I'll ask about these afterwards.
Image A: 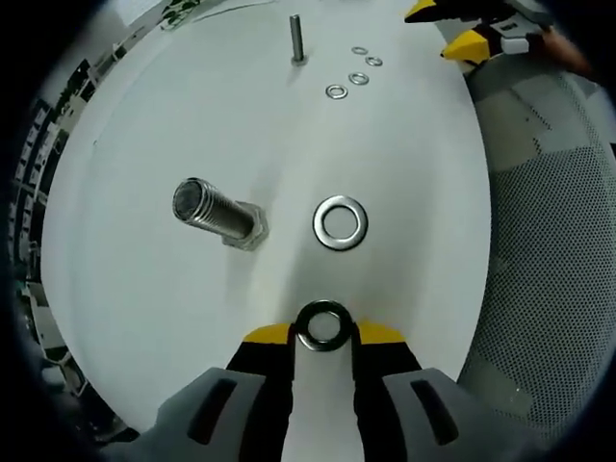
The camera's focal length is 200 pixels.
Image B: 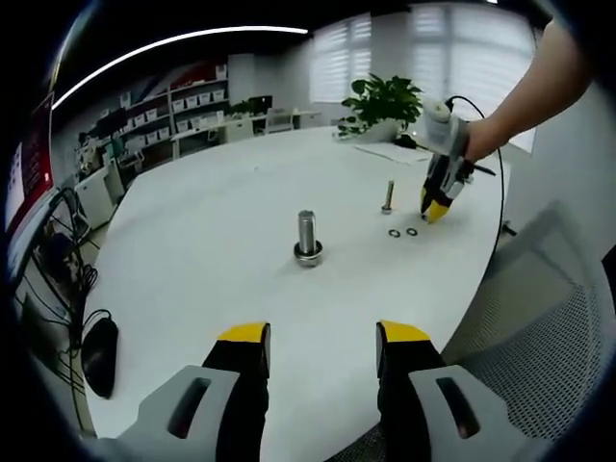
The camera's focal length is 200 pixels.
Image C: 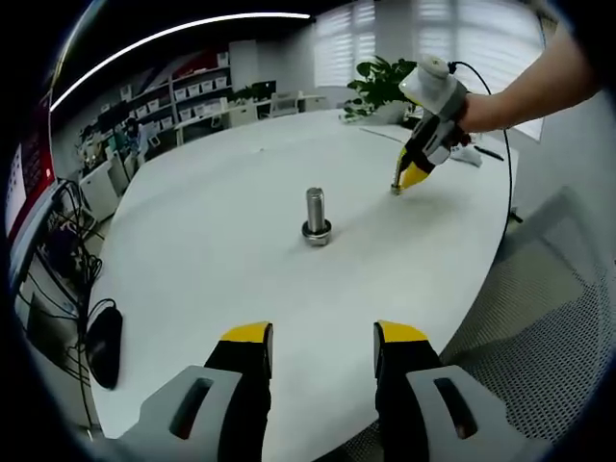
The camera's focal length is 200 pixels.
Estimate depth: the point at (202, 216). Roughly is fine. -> 31 centimetres
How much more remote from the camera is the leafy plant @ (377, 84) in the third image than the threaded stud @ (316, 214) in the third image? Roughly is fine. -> 51 centimetres
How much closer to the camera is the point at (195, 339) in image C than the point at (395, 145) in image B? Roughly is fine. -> 68 centimetres
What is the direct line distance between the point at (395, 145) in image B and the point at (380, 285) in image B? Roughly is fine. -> 81 centimetres
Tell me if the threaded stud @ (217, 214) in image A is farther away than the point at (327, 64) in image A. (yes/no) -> no
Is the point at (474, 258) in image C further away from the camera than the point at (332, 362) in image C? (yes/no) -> yes
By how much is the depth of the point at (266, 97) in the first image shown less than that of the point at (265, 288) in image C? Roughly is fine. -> 5 centimetres
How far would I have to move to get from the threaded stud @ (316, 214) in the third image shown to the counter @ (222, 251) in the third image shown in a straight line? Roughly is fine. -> 13 centimetres
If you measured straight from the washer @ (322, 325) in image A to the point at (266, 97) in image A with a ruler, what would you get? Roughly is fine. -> 19 centimetres
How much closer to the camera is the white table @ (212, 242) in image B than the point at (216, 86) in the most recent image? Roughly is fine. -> 321 centimetres
